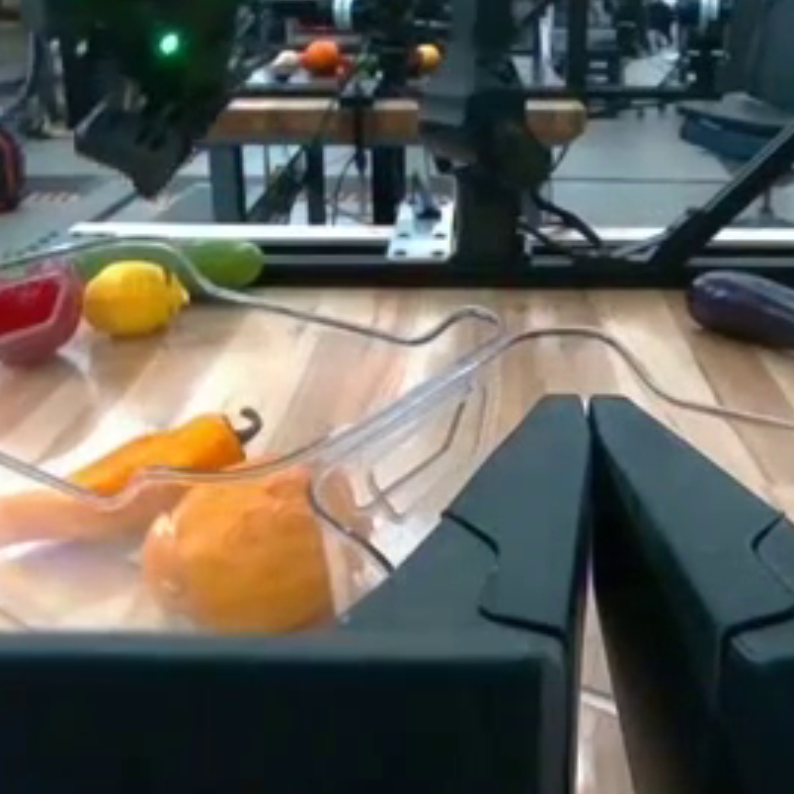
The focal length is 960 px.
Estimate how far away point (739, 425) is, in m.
0.55
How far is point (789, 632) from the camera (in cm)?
5.7
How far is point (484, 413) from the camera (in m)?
0.56
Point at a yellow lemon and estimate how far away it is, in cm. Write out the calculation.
Location: (134, 294)
Opposite edges: (84, 299), (188, 299)
Size in pixels = 188 - 84 = 104 px
Actual size ~ 6.6 cm
Depth = focal length * actual size / size in pixels = 960 * 6.6 / 104 = 60.9 cm
